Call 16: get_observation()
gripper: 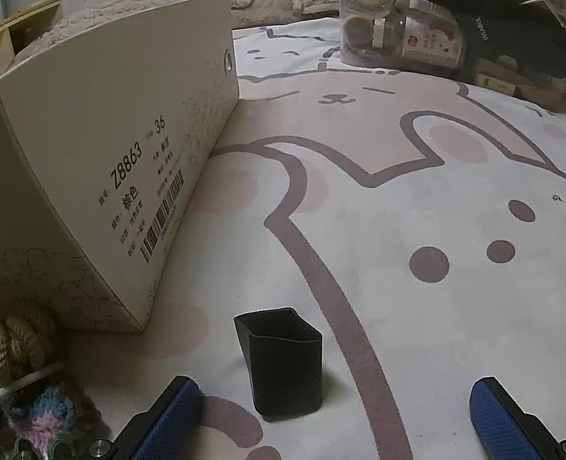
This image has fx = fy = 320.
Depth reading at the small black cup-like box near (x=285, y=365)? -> Around 3.7 inches.
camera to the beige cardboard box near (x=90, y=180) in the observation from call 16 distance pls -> Around 3.9 inches.
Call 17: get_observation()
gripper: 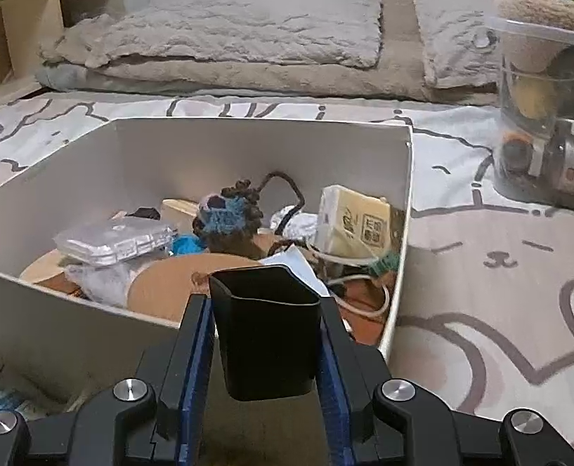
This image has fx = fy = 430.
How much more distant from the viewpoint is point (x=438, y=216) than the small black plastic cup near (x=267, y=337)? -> Around 13.3 inches.
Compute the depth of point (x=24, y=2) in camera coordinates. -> Around 37.3 inches.
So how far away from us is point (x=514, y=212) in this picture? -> Around 17.3 inches.
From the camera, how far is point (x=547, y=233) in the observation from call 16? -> Around 5.6 inches.
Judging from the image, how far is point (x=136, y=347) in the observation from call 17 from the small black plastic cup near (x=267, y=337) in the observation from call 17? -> Around 3.8 inches.
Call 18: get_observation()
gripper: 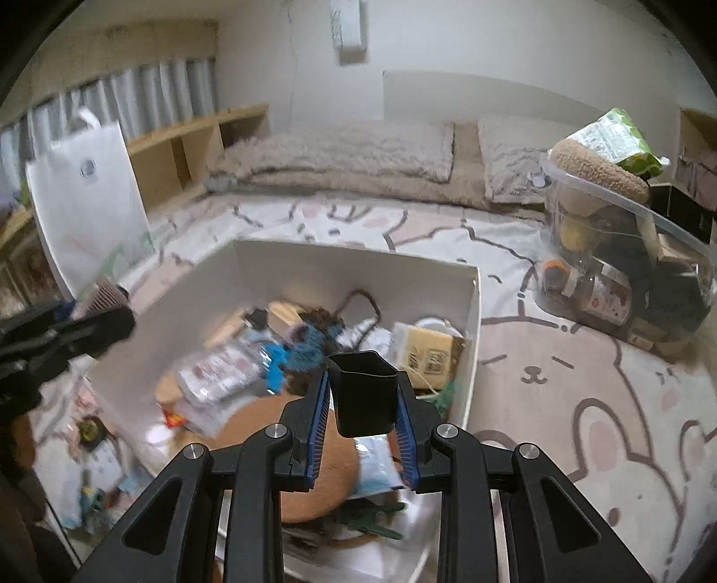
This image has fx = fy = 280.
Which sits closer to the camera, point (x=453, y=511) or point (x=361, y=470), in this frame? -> Point (x=453, y=511).
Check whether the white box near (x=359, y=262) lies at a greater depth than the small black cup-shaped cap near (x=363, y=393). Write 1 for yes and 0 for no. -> 1
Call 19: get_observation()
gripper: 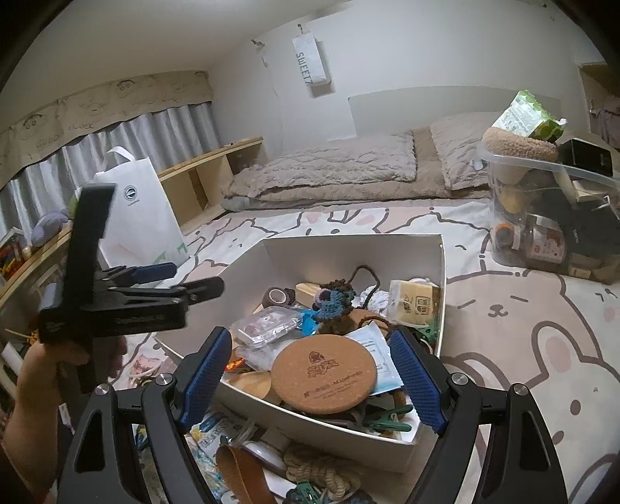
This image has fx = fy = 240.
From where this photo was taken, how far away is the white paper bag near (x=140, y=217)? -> Around 20.7 inches.
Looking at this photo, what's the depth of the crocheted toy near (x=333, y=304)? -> Around 10.9 inches.
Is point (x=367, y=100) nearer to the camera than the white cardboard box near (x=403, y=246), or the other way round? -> The white cardboard box near (x=403, y=246).
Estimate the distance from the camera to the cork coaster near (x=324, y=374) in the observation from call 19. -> Around 7.7 inches.
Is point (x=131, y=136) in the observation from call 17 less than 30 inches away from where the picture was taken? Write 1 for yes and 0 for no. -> 1
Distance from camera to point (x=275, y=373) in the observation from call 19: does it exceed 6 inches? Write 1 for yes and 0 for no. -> 1
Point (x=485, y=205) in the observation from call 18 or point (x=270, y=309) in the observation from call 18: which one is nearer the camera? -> Point (x=270, y=309) in the observation from call 18.
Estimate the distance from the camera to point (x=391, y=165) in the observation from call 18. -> Around 26.6 inches.
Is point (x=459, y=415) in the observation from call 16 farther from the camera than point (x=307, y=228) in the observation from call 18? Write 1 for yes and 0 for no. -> 0
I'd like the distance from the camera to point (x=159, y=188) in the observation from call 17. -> Around 17.9 inches.
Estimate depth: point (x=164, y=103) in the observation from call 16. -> Around 6.0 inches.
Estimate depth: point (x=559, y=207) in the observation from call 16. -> Around 6.2 inches.
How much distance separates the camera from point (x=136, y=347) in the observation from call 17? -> Around 7.0 inches.
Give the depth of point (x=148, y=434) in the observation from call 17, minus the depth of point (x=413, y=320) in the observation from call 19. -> -7.5 inches.
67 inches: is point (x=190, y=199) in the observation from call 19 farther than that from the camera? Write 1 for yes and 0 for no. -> 0
